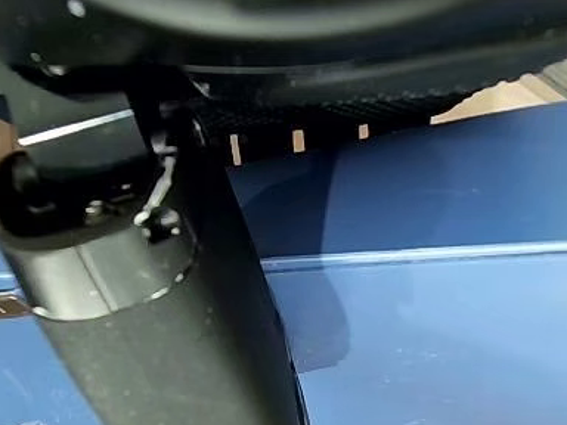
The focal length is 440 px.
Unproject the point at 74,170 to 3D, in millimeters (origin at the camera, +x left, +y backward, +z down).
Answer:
(28, -60, -6)

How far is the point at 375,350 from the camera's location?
121 mm

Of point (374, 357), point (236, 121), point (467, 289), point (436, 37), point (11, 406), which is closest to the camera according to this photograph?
point (436, 37)

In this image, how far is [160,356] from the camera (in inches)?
2.28

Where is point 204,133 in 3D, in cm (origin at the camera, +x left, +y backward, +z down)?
(1.2, -7.1, -1.2)

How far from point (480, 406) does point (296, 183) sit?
0.331 feet

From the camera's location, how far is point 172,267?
5.4 cm

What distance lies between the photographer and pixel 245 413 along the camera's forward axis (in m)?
0.066

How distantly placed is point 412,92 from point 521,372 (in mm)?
110

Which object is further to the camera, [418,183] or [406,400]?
[406,400]

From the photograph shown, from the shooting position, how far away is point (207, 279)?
59 mm

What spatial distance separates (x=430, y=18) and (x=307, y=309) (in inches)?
2.86

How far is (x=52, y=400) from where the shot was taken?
14.5 cm

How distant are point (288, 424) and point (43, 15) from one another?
0.067 m

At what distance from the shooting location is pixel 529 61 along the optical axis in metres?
0.056

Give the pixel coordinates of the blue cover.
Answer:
[446,320]

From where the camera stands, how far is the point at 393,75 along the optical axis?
55 millimetres
